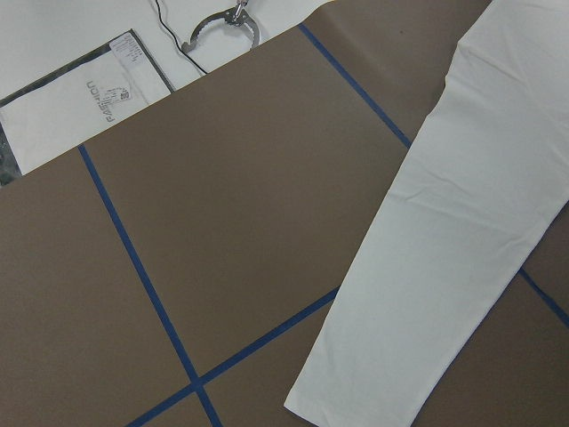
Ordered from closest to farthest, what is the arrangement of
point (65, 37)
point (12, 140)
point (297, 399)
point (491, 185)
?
1. point (297, 399)
2. point (491, 185)
3. point (12, 140)
4. point (65, 37)

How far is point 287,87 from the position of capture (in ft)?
2.088

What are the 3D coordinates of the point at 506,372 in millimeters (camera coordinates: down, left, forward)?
(174, -247, 460)

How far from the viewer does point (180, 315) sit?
1.701 feet

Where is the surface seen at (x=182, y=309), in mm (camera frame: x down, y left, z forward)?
(117, 129, 521)

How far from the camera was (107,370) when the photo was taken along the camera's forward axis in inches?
19.74

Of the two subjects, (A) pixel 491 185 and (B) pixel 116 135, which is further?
(B) pixel 116 135

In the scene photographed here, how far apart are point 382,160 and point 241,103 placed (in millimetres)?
232

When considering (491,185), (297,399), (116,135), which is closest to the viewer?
(297,399)

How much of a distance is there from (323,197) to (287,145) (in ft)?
0.319

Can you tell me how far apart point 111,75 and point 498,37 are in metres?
0.691

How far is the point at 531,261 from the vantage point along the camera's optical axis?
0.503m

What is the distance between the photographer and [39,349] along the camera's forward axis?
51.8 cm

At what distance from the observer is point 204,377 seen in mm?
488

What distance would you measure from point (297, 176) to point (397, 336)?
0.805ft

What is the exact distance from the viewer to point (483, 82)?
1.988ft

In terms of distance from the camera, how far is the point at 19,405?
0.495 m

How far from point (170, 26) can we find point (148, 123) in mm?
328

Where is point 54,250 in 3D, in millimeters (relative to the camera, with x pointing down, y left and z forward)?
(47, 317, 568)

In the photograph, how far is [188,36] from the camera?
83.3 centimetres

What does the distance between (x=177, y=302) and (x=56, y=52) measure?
642 millimetres

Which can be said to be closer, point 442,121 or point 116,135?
point 442,121

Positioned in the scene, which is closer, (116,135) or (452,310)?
(452,310)
